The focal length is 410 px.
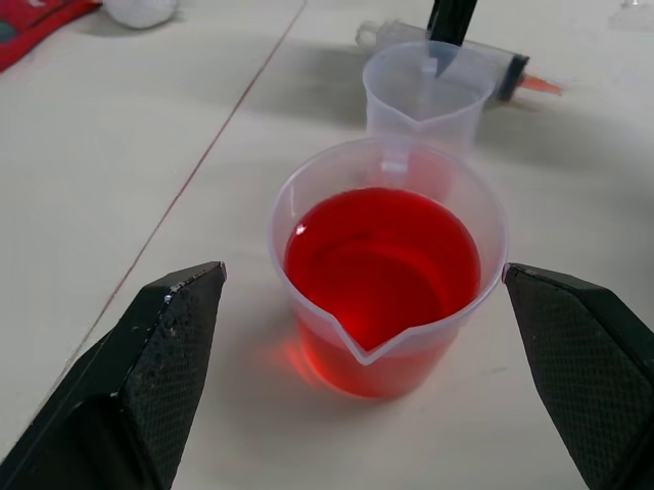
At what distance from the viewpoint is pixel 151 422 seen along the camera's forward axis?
2.45 inches

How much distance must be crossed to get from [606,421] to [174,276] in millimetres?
86

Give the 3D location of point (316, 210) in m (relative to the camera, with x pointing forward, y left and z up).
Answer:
(0.196, 0.004, 0.017)

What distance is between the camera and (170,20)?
451 mm

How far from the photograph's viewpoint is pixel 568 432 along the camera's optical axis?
7.5 cm

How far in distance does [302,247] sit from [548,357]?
0.411 feet

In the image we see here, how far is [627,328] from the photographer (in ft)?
0.214

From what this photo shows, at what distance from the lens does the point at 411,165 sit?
0.188 m

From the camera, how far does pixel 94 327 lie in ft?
0.779

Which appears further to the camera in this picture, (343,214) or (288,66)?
(288,66)

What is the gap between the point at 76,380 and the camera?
57 mm

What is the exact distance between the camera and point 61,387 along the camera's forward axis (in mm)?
57

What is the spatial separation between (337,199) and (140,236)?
0.153 meters

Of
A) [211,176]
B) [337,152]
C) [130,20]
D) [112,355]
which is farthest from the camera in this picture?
[130,20]

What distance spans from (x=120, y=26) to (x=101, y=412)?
0.517 meters

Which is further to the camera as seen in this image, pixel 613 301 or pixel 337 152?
pixel 337 152

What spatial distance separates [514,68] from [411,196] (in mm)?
203

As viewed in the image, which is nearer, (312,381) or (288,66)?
(312,381)

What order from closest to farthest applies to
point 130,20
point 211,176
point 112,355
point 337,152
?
point 112,355, point 337,152, point 211,176, point 130,20

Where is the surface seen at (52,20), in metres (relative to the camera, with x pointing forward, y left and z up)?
(0.438, 0.299, 0.247)

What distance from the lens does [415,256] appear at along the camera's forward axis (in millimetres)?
202

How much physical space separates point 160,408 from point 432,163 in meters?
0.155

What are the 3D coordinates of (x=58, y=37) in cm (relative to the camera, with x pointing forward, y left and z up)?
(44.2, 29.5, 23.1)
